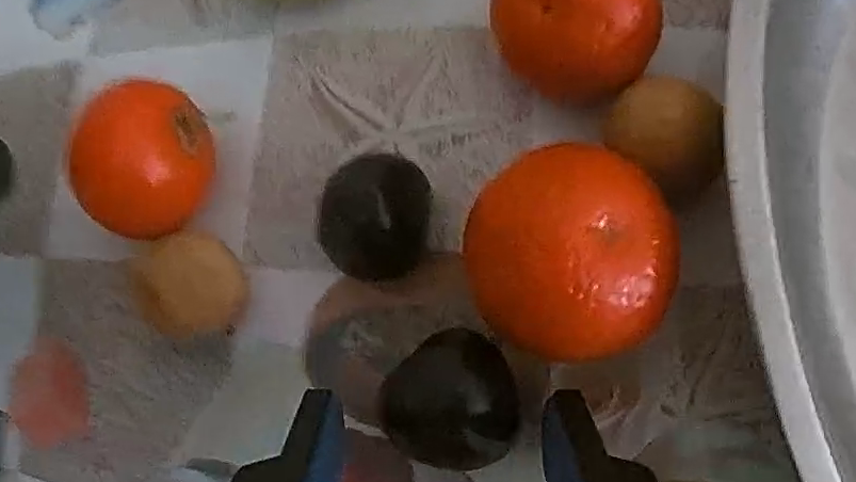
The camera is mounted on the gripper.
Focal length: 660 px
### Comparing the large orange near <574, 233> with the small dark round fruit near <449, 401>, which is smaller in real life?
The small dark round fruit

### In the photo, compared with the small dark round fruit near <449, 401>, is the large orange near <574, 233> down or up?
Up

### Toward which side of the image, left or right, must the large orange near <574, 233> move to be horizontally centred?
Left

